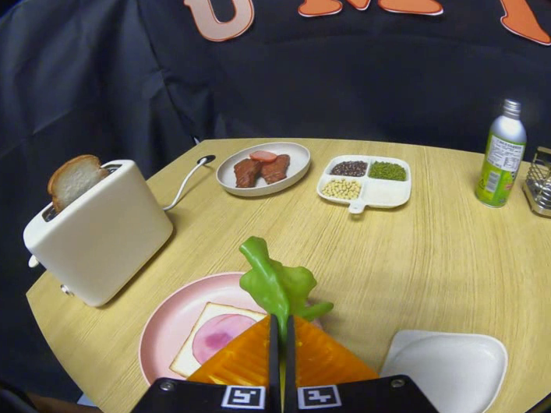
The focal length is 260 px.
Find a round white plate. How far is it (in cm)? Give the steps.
Pixel: (295, 150)
Edges: (218, 181), (309, 158)
Size in the image = sqrt((309 - 218)^2 + (181 - 158)^2) = 94 px
Physical size ≈ 20.6 cm
Distance from the camera = focal length * physical size / size in the image = 260 * 20.6 / 94 = 57.0 cm
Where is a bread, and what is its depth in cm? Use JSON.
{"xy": [80, 171], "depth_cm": 26.2}
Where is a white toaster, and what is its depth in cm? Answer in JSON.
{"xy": [91, 241], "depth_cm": 27.5}
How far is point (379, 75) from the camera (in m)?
0.52
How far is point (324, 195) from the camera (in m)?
0.42
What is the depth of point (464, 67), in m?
0.37
